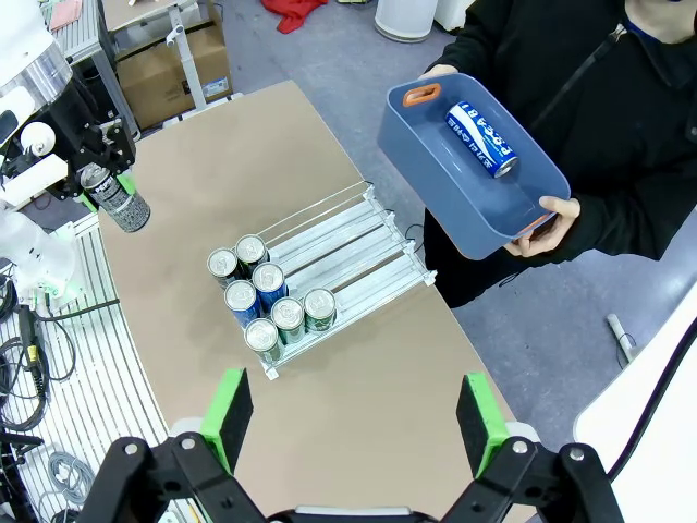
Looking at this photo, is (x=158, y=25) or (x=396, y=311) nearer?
(x=396, y=311)

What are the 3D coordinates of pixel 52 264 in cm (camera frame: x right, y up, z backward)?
(-72.8, 2.2, -77.6)

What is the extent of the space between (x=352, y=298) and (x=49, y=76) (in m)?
0.63

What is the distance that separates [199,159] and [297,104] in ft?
0.94

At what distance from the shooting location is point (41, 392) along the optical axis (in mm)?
732

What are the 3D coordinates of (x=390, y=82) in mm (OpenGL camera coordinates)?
(265, 1157, -2173)

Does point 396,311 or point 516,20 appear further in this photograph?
point 396,311

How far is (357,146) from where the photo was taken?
6.537 ft

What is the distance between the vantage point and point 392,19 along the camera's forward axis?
2.17 m

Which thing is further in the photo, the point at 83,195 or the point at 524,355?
the point at 524,355

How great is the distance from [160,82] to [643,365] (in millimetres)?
2283

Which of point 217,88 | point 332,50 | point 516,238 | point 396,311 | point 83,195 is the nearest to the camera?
point 83,195

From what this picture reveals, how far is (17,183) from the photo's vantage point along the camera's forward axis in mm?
264

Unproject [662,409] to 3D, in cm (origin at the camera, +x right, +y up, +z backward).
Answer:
(81.0, -34.9, -72.2)

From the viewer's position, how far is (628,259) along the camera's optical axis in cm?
192.5

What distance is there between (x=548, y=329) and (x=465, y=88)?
59.95 inches

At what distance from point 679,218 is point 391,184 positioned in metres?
1.53

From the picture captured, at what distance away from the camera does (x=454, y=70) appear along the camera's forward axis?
0.61 metres

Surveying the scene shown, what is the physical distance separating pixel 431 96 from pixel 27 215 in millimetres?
2221

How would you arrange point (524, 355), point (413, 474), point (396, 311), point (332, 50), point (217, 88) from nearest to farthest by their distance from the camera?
1. point (413, 474)
2. point (396, 311)
3. point (524, 355)
4. point (217, 88)
5. point (332, 50)

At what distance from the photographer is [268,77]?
2116 millimetres

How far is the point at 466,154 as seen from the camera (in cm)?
63.7

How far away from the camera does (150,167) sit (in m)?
0.84
